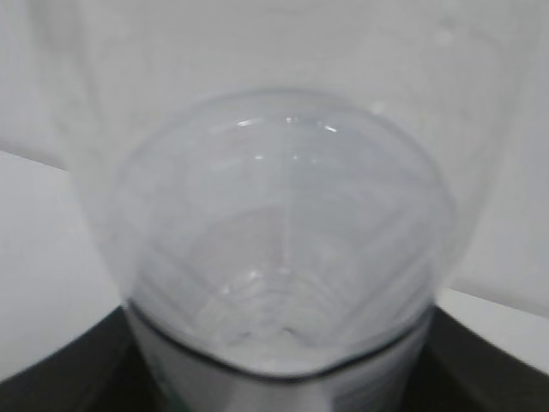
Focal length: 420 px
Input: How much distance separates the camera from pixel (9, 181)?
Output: Roughly 20.2 inches.
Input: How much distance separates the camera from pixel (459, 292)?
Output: Roughly 18.2 inches.
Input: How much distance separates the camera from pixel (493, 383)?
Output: Roughly 2.6 inches.
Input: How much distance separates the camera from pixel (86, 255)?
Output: Roughly 16.7 inches.
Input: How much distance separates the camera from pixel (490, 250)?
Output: Roughly 18.1 inches.
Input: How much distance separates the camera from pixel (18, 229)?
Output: Roughly 17.4 inches.
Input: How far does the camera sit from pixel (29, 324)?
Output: Estimated at 13.5 inches.
